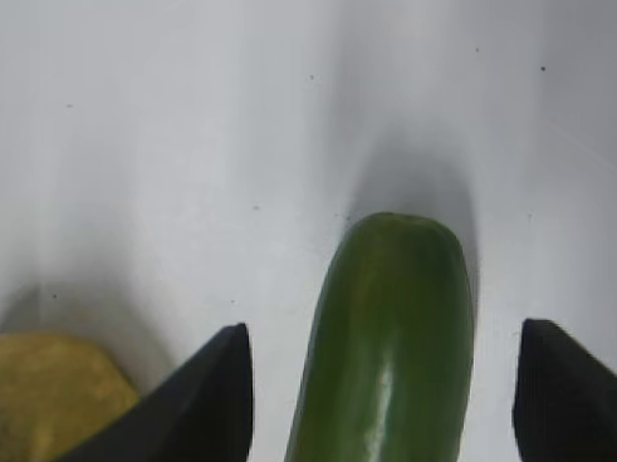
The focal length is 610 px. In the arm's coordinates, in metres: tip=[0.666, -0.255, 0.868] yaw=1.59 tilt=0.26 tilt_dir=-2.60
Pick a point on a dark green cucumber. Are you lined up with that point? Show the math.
Dark green cucumber: at (383, 394)
Going straight down, the gripper lands at: (396, 315)
Gap right in the picture ≈ -0.002 m
Gap up in the picture ≈ -0.020 m
Picture right, in the arm's axes = (cos(yaw), sin(yaw)) = (cos(1.59), sin(1.59)) = (-0.019, 1.000)
Picture up, in the arm's axes = (-sin(yaw), cos(yaw)) = (-1.000, -0.019)
Move = gap right * picture right + gap up * picture up = -0.002 * (-0.019, 1.000) + (-0.020) * (-1.000, -0.019) = (0.020, -0.002) m
Goal = tip + move = (0.666, -0.255) + (0.020, -0.002) = (0.686, -0.257) m
Distance to move = sqrt(0.020^2 + (-0.002)^2) = 0.02010 m
Lined up (within 0.02 m)? 0.02010 >= 0.02, so no
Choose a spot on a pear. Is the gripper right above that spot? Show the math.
Pear: at (42, 403)
Going straight down, the gripper lands at: (396, 315)
Gap right in the picture ≈ -0.091 m
Gap up in the picture ≈ -0.025 m
Picture right, in the arm's axes = (cos(yaw), sin(yaw)) = (cos(1.59), sin(1.59)) = (-0.019, 1.000)
Picture up, in the arm's axes = (-sin(yaw), cos(yaw)) = (-1.000, -0.019)
Move = gap right * picture right + gap up * picture up = -0.091 * (-0.019, 1.000) + (-0.025) * (-1.000, -0.019) = (0.027, -0.091) m
Goal = tip + move = (0.666, -0.255) + (0.027, -0.091) = (0.693, -0.346) m
Distance to move = sqrt(0.027^2 + (-0.091)^2) = 0.095 m
Lined up (within 0.02 m)? 0.095 >= 0.02, so no
